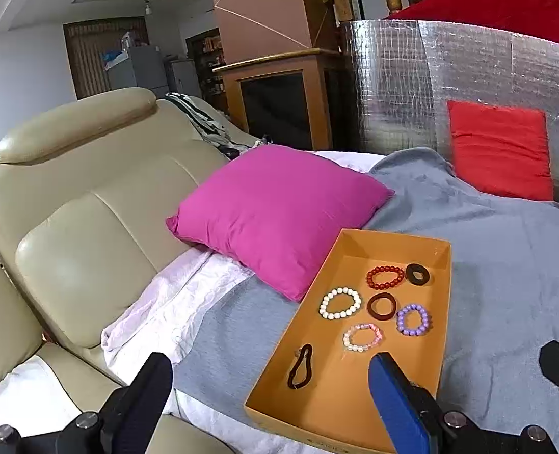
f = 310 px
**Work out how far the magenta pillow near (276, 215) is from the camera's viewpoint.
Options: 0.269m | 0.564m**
0.564m

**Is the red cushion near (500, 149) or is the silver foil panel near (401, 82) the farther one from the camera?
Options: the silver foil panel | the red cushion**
the silver foil panel

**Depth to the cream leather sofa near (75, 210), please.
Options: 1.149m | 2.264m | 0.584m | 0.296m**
0.584m

